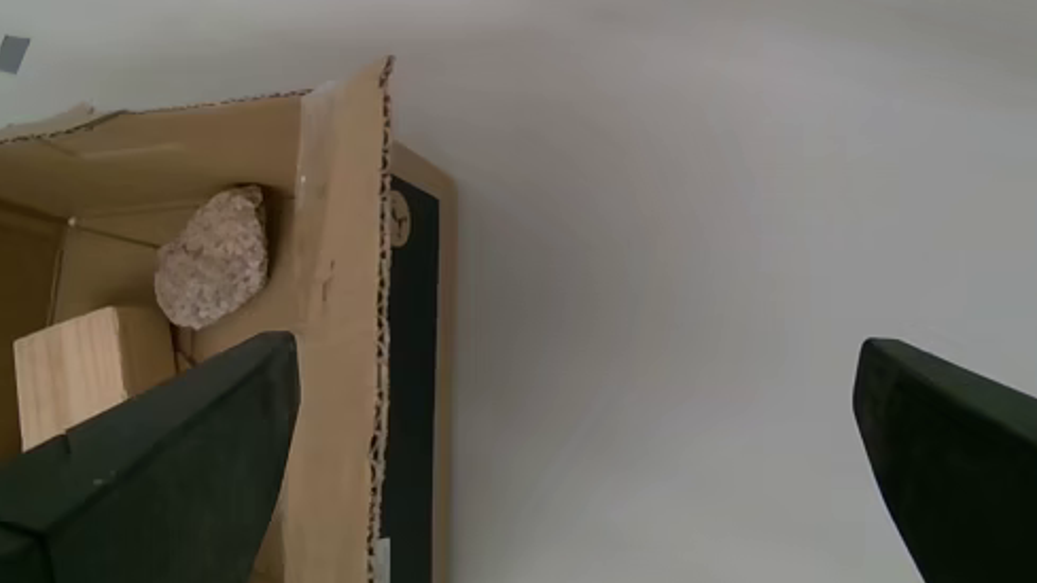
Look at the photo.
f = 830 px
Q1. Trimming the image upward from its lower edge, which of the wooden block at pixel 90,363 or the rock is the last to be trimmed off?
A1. the rock

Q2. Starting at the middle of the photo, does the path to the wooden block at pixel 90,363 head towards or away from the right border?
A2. away from

